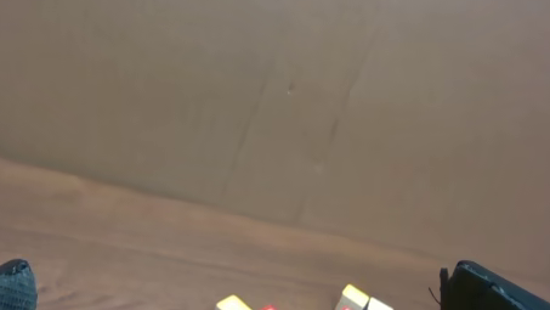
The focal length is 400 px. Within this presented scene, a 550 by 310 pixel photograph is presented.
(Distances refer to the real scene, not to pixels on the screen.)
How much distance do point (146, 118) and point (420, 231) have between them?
0.565 meters

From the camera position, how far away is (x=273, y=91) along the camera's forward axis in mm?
634

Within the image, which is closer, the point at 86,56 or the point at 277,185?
the point at 86,56

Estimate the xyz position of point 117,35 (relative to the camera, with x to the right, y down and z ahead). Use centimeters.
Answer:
(-23.1, -17.4, 55.0)

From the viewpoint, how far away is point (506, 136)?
0.774 meters

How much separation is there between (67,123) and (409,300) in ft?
1.932

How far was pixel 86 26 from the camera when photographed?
53.6cm

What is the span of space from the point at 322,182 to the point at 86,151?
401 millimetres

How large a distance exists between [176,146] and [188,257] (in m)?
0.193

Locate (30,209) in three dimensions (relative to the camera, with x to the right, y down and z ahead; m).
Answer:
(-0.309, 0.070, 0.470)

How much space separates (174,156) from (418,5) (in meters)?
0.458

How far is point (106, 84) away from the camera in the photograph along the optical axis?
0.570m

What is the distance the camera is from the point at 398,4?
0.633m

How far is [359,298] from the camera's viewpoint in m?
0.521

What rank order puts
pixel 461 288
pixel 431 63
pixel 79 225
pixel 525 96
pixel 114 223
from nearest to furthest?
pixel 461 288
pixel 79 225
pixel 114 223
pixel 431 63
pixel 525 96

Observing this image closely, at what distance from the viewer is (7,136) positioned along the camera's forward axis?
56.1 cm

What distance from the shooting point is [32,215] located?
461 millimetres

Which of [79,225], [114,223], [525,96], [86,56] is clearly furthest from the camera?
[525,96]

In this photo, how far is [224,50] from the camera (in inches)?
23.34

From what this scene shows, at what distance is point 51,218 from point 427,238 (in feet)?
2.237

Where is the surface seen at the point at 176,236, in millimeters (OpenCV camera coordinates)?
(-139, 114, 544)

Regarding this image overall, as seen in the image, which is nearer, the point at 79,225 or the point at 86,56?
the point at 79,225
